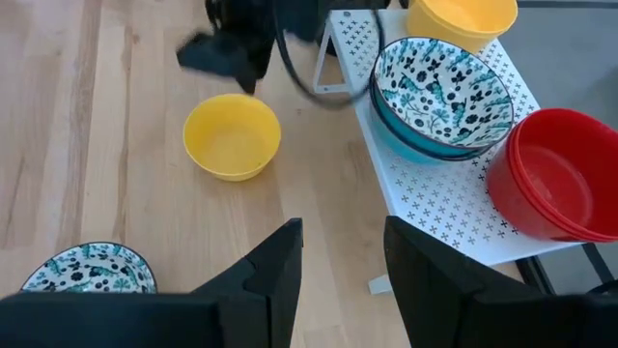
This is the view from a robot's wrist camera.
<question>which is deeper the spot at x=411, y=189 or the spot at x=410, y=299</question>
<answer>spot at x=411, y=189</answer>
<question>Say whether the spot at x=283, y=217 is located less than 0.7m from the camera that shot this. (yes/no)</question>
<answer>Yes</answer>
<question>Depth estimate for the spot at x=316, y=217, please. In metres, please. A rough figure will do. Digits only.</question>
<answer>0.40</answer>
<question>What's the as-the-crow-flies distance from the spot at x=547, y=60 to the spot at x=411, y=189? In metres, please. A rough figure will do. Digits only.</question>
<answer>2.27</answer>
<question>depth from camera for the spot at x=373, y=313
In metres, please. A rough figure will do. Digits only.</question>
<answer>0.36</answer>
<question>Guess how far the spot at x=601, y=206 is from the lens. In metres, please. A rough figure will do. Digits only.</question>
<answer>0.28</answer>
<question>Depth reading at the spot at x=547, y=60? In metres, please. A rough figure will do. Digits only.</question>
<answer>1.93</answer>
